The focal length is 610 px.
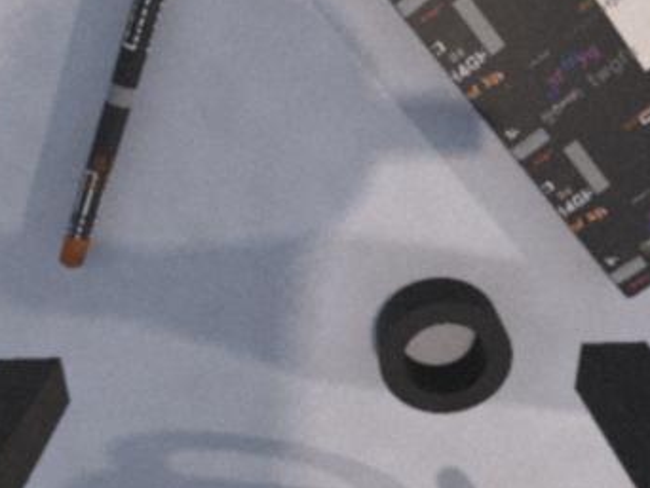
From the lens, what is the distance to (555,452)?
28.0 cm

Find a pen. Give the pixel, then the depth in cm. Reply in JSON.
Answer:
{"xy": [122, 90], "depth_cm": 20.3}

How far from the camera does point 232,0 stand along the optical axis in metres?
0.198

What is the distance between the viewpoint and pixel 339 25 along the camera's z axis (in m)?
0.202

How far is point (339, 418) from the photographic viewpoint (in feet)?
0.897

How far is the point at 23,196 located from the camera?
0.230 meters

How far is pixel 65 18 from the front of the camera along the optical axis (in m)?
0.201
